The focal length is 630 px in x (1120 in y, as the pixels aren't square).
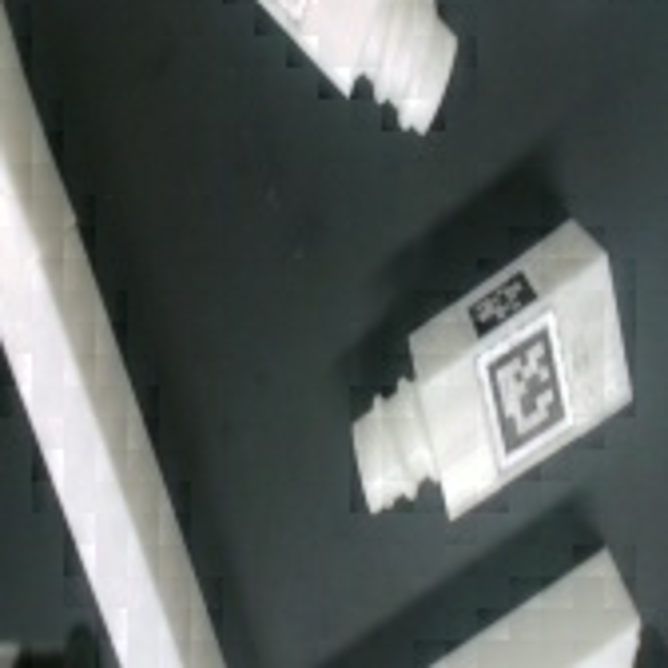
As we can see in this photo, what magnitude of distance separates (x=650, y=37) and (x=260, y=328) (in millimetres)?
145

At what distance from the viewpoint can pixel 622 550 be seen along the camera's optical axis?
0.813ft

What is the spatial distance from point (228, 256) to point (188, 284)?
0.016 meters

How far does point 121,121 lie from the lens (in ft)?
0.719

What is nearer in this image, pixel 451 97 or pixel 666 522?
pixel 451 97

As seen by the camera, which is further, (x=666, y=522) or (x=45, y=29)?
(x=666, y=522)

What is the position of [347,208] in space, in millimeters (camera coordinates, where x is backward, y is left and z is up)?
(-225, -5, 25)

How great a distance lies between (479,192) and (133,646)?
15.2cm

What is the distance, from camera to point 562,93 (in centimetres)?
21.8

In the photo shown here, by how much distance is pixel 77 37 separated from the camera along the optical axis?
0.214 metres

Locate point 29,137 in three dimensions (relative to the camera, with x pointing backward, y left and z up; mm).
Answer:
(-209, 101, 37)

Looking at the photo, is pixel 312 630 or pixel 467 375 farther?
pixel 312 630

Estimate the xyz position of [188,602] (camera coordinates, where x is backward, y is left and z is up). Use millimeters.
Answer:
(-233, 54, -56)

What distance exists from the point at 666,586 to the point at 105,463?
21.4 cm

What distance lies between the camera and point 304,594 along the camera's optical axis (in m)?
0.250

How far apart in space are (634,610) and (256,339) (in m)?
0.161

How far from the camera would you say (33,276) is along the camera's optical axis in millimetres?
199

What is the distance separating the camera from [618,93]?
21.8 cm

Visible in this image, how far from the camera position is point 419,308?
0.758 feet

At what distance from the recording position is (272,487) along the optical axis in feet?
0.797
